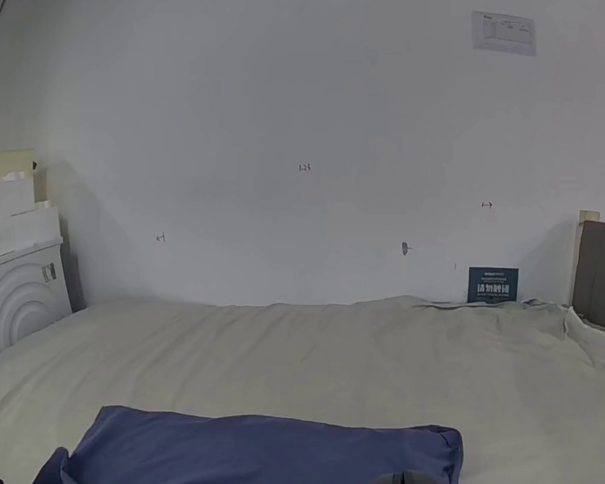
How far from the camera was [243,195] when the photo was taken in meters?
1.264

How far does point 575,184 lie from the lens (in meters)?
0.901

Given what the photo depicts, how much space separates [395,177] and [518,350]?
27.16 inches

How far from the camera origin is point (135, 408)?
0.570m

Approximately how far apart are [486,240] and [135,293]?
1488mm

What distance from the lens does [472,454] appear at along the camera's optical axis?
0.342 meters

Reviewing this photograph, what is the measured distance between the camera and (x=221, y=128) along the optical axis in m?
1.262

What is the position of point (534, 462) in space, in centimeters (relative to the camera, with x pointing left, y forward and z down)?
(-28.5, 29.0, 27.5)

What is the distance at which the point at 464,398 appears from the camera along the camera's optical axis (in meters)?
0.468

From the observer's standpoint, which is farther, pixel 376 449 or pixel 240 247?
pixel 240 247

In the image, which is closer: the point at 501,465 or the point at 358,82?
the point at 501,465

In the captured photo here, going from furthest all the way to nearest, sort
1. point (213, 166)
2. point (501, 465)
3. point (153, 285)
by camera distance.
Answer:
point (153, 285)
point (213, 166)
point (501, 465)

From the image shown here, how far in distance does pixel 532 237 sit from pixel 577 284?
0.762ft

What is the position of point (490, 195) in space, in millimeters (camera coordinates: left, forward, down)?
(-601, 1005, -180)

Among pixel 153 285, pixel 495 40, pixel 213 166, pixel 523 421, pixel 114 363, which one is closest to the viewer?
pixel 523 421

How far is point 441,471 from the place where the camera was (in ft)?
1.008

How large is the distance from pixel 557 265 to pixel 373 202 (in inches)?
27.08

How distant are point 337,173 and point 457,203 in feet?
1.355

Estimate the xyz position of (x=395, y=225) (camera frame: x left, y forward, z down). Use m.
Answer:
(-0.307, 1.113, -0.061)

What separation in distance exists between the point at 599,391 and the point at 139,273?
165.8 centimetres

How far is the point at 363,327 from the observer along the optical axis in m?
0.863

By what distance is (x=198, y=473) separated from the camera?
0.388 metres
